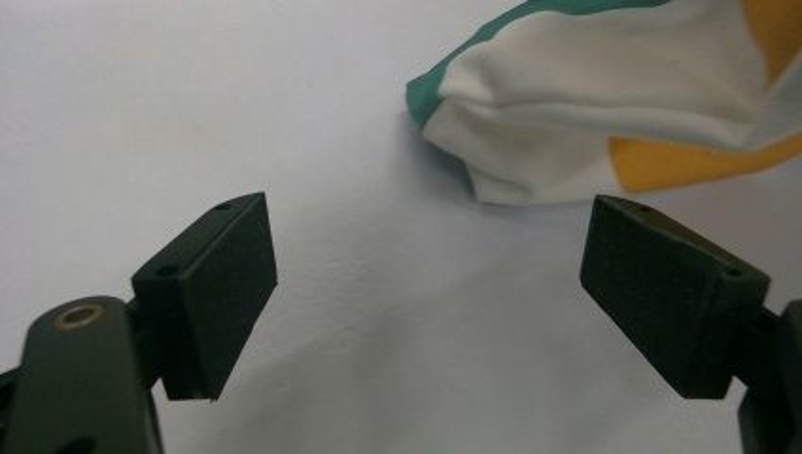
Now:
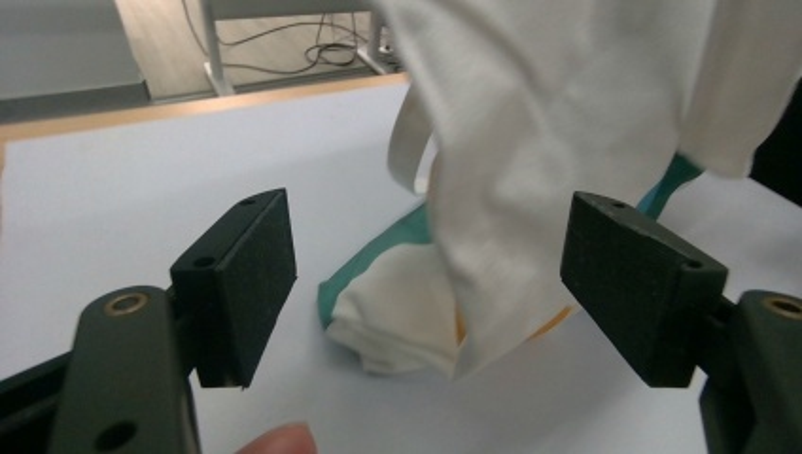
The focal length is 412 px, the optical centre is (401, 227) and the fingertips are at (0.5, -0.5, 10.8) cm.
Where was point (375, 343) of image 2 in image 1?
[503, 140]
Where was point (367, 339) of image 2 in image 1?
[490, 130]
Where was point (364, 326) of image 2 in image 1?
[489, 104]
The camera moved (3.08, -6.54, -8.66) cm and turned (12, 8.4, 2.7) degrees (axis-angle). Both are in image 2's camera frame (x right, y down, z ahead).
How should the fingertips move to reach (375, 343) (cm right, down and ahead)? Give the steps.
Same point in image 1: (503, 140)
Lens distortion: small
Without the rotation = (503, 140) rotated by (-12, -8.4, -2.7) degrees = (437, 226)
Parallax in y = 226 - 343 = -117 px
Pixels from centre = 226 - 227 = -1 px
Depth = (focal length · move down - pixels from centre · move ahead) / parallax = (412 · (-6.54) - (-1) · (-8.66)) / (-117) = (-2694.48 - 8.66) / (-117) = -2703.14 / (-117) = 23.1 cm
Right of the camera = (x - centre x) · depth / focal length = (375 - 401) · 23.1 / 412 = -1.5 cm
Down from the camera = (y - centre y) · depth / focal length = (343 - 227) · 23.1 / 412 = 6.5 cm
From the fingertips = (right, down, depth) - fingertips = (-1.5, 6.5, 23.1) - (0.5, -0.5, 10.8) = (-2.0, 7.0, 12.3) cm
Would closing now pinch that exact spot? no
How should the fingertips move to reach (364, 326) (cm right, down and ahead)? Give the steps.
Same point in image 1: (489, 104)
Lens distortion: small
Without the rotation = (489, 104) rotated by (-12, -8.4, -2.7) degrees = (421, 193)
Parallax in y = 193 - 326 = -133 px
Pixels from centre = 193 - 227 = -34 px
Depth = (focal length · move down - pixels from centre · move ahead) / parallax = (412 · (-6.54) - (-34) · (-8.66)) / (-133) = (-2694.48 - 294.44) / (-133) = -2988.92 / (-133) = 22.5 cm
Right of the camera = (x - centre x) · depth / focal length = (364 - 401) · 22.5 / 412 = -2.0 cm
Down from the camera = (y - centre y) · depth / focal length = (326 - 227) · 22.5 / 412 = 5.4 cm
From the fingertips = (right, down, depth) - fingertips = (-2.0, 5.4, 22.5) - (0.5, -0.5, 10.8) = (-2.5, 5.9, 11.7) cm
Would closing now pinch that exact spot? no
